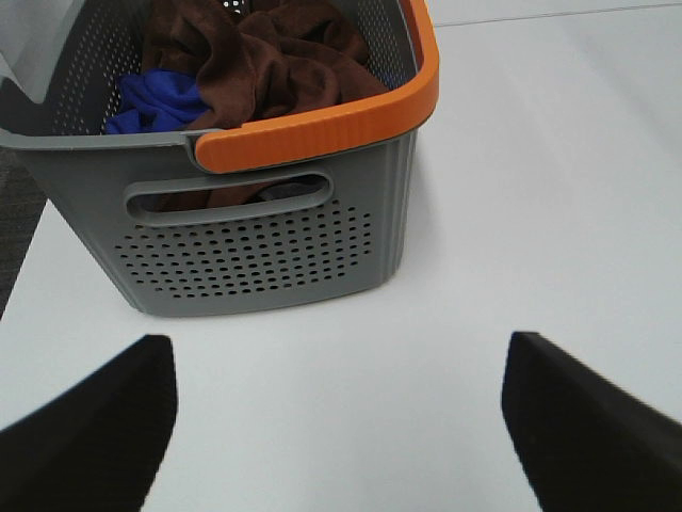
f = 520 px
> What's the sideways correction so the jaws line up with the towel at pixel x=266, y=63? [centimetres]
Left 5.4 cm.
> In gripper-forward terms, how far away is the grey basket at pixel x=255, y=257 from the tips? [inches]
Roughly 9.1 in.
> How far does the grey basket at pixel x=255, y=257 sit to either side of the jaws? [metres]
Left 0.054 m.
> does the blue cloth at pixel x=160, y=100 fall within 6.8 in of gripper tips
No.
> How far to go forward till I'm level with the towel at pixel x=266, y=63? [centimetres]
Roughly 35.4 cm.
